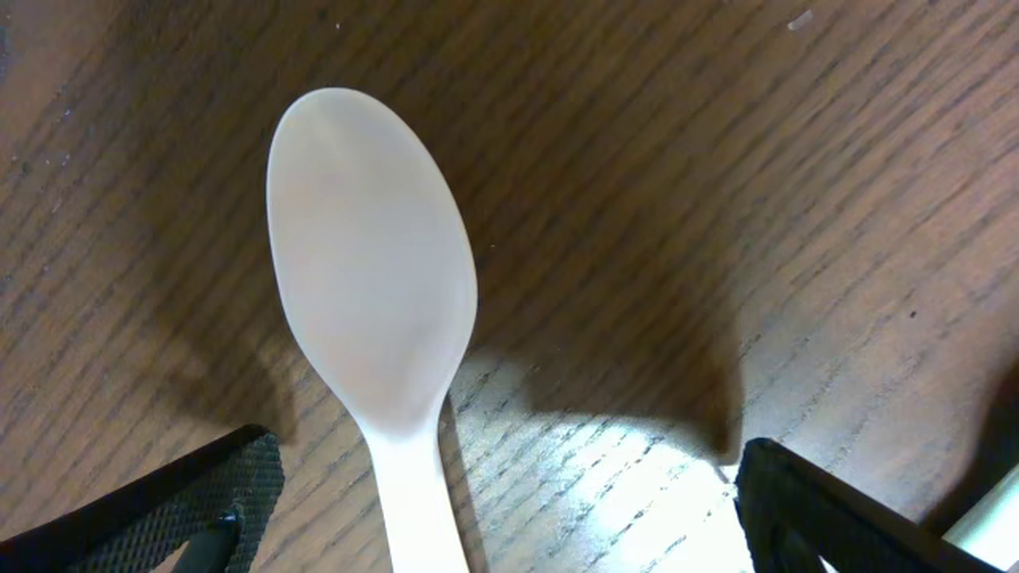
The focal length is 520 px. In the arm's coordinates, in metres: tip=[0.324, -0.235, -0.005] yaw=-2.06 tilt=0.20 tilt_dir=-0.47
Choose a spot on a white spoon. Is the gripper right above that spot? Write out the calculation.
White spoon: at (373, 261)
Going straight down, the gripper lands at: (504, 450)
Gap right in the picture ≈ -0.024 m
Gap up in the picture ≈ 0.038 m
Picture right, in the arm's axes = (cos(yaw), sin(yaw)) = (cos(-2.06), sin(-2.06)) = (-0.470, -0.883)
Picture up, in the arm's axes = (-sin(yaw), cos(yaw)) = (0.883, -0.470)
Move = gap right × picture right + gap up × picture up = -0.024 × (-0.470, -0.883) + 0.038 × (0.883, -0.470) = (0.045, 0.003) m
Goal = tip + move = (0.324, -0.235) + (0.045, 0.003) = (0.369, -0.232) m
Distance to move = √(0.045² + 0.003²) = 0.045 m
Lined up (within 0.02 m)? 0.045 ≥ 0.02, so no
